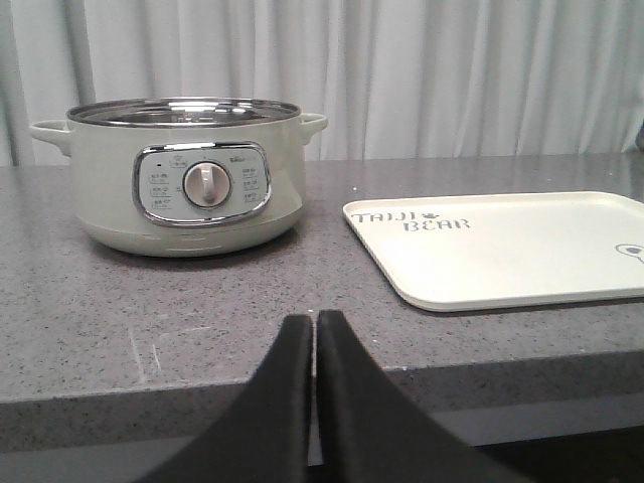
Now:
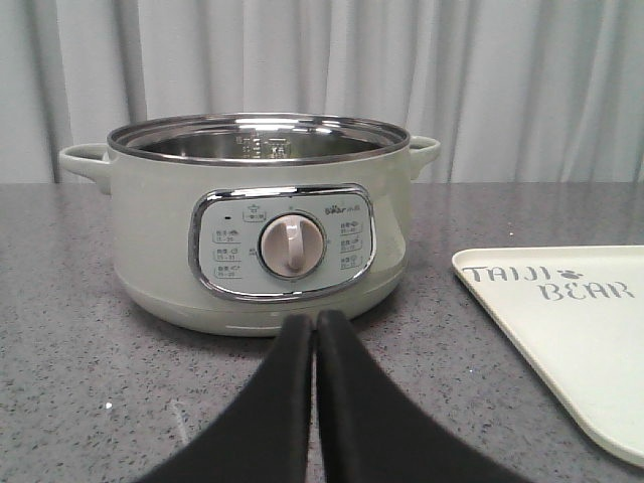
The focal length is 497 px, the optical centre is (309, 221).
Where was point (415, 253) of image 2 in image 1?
[320, 206]
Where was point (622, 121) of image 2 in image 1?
[501, 105]
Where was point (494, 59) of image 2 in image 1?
[393, 55]
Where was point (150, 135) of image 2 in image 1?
[100, 113]
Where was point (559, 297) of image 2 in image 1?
[416, 229]
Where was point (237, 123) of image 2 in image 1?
[171, 105]
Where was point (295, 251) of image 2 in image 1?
[208, 188]
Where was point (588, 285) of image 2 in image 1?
[440, 221]
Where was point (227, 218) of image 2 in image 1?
[159, 165]
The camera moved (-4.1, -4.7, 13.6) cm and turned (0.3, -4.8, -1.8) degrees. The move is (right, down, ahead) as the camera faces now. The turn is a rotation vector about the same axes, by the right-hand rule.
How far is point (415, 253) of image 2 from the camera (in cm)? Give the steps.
In image 1: (320, 206)
Lens distortion: small
Corrected for the turn = (320, 206) rotated by (-0.3, 4.8, 1.8) degrees = (362, 210)
Shift in x = 362 - 415 = -53 px
Pixels from centre = 362 - 309 = 53 px
Depth = (focal length * move right - pixels from centre * move ahead) / shift = (497 * (-4.1) - 53 * 13.6) / (-53) = (-2037.7 - 720.8) / (-53) = -2758.5 / (-53) = 52.0 cm
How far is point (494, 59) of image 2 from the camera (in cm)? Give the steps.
In image 1: (393, 55)
Lens distortion: small
Corrected for the turn = (393, 55) rotated by (-0.3, 4.8, 1.8) degrees = (442, 58)
Shift in x = 442 - 494 = -52 px
Pixels from centre = 442 - 309 = 133 px
Depth = (focal length * move right - pixels from centre * move ahead) / shift = (497 * (-4.1) - 133 * 13.6) / (-52) = (-2037.7 - 1808.8) / (-52) = -3846.5 / (-52) = 74.0 cm
